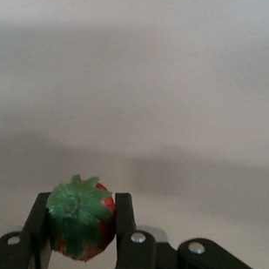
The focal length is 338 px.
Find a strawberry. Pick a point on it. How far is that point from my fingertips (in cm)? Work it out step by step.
Where the fingertips would meet: pixel (84, 210), depth: about 16.4 cm
Strawberry: pixel (80, 222), depth: about 13.4 cm
Ahead = object depth - fingertip depth = 13.4 - 16.4 = -3.0 cm
Right of the fingertips: about 0.0 cm
Down from the fingertips: about -0.6 cm
Straight-line distance = sqrt(ahead^2 + right^2 + down^2) = sqrt((-3.0)^2 + 0.0^2 + (-0.6)^2) = 3.1 cm
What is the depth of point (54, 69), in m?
0.216
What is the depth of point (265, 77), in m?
0.196
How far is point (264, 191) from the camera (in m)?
0.208
